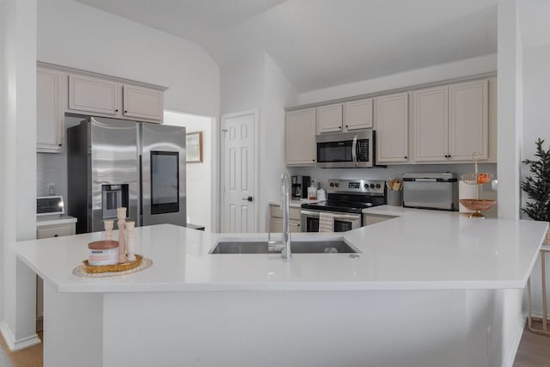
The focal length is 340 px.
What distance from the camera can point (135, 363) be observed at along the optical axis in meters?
1.31

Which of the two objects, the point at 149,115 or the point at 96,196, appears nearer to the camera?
the point at 96,196

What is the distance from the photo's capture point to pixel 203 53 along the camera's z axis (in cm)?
478

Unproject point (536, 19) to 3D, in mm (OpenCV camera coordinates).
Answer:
(2232, -1400, 2893)

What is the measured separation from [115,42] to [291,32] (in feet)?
6.69

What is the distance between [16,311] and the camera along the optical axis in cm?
246

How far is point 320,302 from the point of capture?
1.37 m

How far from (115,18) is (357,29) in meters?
2.74

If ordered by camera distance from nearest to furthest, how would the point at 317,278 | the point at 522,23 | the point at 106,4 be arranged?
1. the point at 317,278
2. the point at 522,23
3. the point at 106,4

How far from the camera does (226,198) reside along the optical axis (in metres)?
4.94

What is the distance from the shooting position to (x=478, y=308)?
1578 mm

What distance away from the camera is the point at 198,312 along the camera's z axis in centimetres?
133

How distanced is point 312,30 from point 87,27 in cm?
247

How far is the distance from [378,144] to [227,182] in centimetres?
218

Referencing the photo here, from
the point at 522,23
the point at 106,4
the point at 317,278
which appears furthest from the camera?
the point at 106,4

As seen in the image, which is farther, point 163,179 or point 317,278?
point 163,179

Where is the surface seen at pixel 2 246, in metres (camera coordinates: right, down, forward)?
(-2.29, 0.53, 2.85)

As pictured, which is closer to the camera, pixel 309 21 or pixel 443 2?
pixel 443 2

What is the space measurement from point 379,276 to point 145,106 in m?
3.28

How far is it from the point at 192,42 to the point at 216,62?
436mm

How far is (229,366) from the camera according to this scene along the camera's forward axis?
135 cm

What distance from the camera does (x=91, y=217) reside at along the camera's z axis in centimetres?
299

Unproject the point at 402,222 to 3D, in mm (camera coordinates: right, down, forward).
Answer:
(930, 282, 2473)
